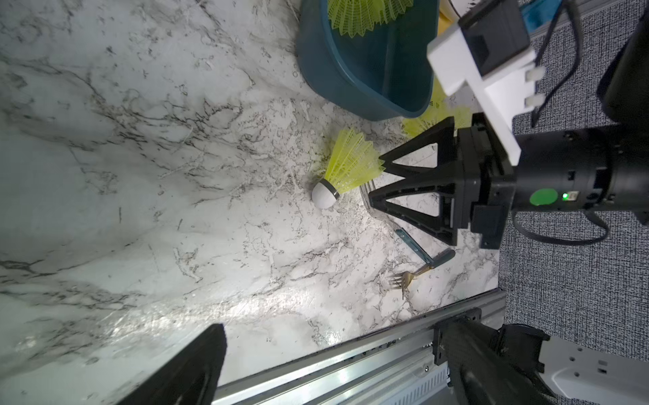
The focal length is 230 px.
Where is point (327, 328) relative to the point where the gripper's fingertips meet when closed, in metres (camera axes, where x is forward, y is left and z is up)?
(0.172, 0.004, -0.084)

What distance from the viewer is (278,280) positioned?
227mm

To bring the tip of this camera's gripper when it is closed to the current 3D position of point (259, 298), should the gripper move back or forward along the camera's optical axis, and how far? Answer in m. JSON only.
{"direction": "forward", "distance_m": 0.121}

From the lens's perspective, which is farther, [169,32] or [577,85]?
[577,85]

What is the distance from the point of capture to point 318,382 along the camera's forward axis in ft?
0.852

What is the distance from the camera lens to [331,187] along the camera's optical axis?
234 mm

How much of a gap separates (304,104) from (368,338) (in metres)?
0.288

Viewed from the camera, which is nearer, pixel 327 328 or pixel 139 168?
pixel 139 168

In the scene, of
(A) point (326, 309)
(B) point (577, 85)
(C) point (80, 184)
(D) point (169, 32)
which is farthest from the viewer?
(B) point (577, 85)

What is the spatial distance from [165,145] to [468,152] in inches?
8.86

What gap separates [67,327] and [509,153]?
0.302 metres

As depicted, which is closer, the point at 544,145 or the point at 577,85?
the point at 544,145

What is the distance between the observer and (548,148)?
158mm

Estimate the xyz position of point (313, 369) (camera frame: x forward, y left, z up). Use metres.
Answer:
(0.255, 0.020, -0.172)

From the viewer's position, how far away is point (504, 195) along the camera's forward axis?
0.149 meters

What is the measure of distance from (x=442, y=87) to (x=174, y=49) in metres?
0.194

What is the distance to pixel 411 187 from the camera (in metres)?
0.183

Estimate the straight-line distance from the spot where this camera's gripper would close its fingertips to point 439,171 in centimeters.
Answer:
13.5

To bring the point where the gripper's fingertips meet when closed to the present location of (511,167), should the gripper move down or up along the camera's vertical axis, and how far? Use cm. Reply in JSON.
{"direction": "up", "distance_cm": 7.5}

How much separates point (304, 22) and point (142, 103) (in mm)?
152

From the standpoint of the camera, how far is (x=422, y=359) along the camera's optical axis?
0.388 m

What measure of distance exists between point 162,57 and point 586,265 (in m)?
0.875

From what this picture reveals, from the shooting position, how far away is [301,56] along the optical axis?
0.715ft

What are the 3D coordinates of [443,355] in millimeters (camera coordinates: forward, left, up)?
(416, -207, -257)

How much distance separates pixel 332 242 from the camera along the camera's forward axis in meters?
0.268

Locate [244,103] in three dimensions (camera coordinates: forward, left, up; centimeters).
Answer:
(20.2, 7.7, 8.6)

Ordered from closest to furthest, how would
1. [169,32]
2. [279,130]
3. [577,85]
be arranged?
[169,32], [279,130], [577,85]
